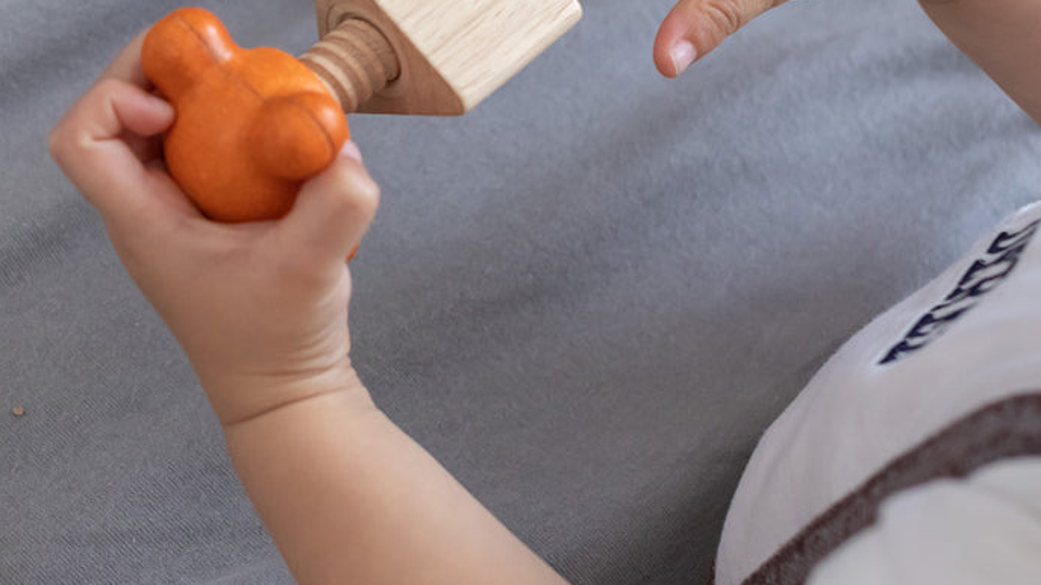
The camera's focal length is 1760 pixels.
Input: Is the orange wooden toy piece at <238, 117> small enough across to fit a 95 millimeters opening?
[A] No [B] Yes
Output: B
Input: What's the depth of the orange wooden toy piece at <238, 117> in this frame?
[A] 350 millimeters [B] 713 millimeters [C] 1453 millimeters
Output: A
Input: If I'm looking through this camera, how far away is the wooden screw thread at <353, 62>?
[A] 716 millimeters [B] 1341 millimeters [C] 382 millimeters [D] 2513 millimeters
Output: C
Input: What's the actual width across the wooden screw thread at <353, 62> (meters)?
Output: 0.018 meters
